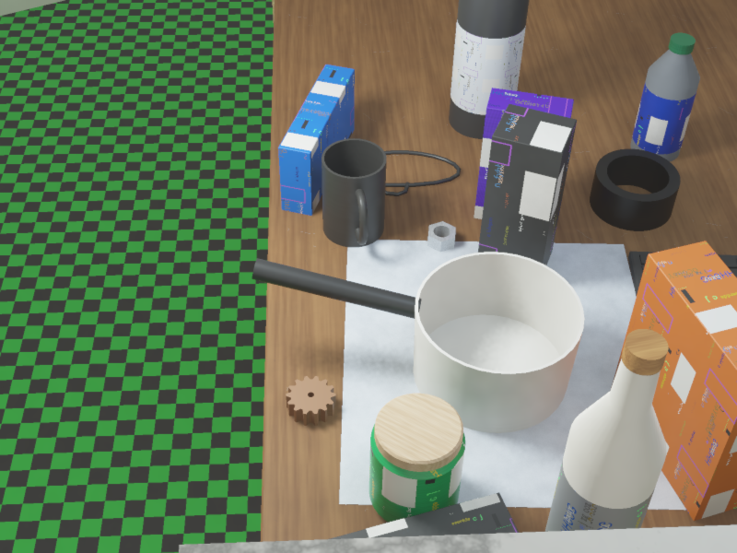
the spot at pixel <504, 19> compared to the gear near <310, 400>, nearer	gear near <310, 400>
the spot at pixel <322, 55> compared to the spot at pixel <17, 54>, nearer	spot at pixel <322, 55>
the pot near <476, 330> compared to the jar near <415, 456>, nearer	jar
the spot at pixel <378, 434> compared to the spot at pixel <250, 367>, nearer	spot at pixel <378, 434>
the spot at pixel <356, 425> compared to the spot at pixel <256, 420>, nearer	spot at pixel <356, 425>
